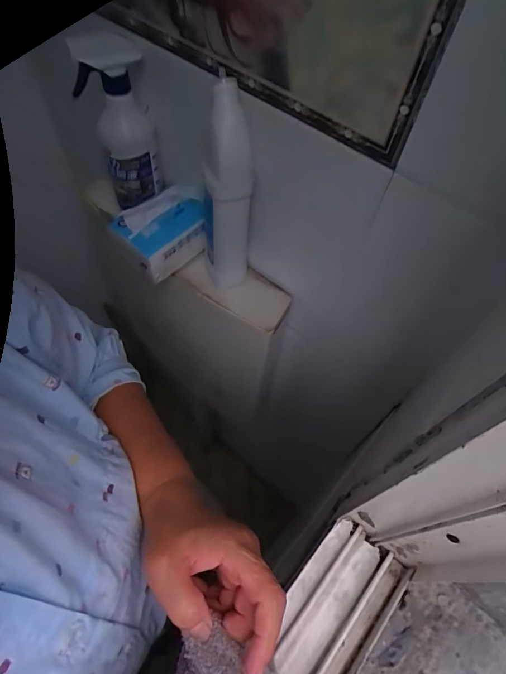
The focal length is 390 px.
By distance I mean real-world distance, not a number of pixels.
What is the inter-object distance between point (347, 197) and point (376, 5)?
15.7 centimetres

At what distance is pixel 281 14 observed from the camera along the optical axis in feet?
1.025

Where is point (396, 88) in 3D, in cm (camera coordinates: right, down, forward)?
(10.2, -17.7, 28.1)

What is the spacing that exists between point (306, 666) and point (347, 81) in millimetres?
447

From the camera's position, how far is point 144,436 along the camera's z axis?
1.174ft

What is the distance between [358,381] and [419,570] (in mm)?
288

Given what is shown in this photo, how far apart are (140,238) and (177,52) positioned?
20.1 cm

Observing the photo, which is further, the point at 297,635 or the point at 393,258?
the point at 393,258

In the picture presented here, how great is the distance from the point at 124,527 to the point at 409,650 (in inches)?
9.18

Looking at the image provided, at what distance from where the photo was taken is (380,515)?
0.293 metres

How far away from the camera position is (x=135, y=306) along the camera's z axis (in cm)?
83.2

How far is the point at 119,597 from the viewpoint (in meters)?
0.280

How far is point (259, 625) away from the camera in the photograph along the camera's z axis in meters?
0.245

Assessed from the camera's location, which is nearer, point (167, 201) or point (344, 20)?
point (344, 20)

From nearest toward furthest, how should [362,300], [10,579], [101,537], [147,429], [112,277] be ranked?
[10,579], [101,537], [147,429], [362,300], [112,277]

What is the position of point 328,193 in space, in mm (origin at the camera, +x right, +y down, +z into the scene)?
(77, -147, 404)

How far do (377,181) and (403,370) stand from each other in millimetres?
258

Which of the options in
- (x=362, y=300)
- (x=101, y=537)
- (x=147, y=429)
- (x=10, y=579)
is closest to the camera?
(x=10, y=579)

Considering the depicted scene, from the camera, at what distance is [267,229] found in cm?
49.0

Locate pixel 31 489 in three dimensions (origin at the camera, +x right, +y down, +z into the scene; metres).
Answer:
(-0.127, 0.088, 0.227)

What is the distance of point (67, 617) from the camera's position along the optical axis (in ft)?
0.767

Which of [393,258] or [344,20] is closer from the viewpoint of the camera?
[344,20]

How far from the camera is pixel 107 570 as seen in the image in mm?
272
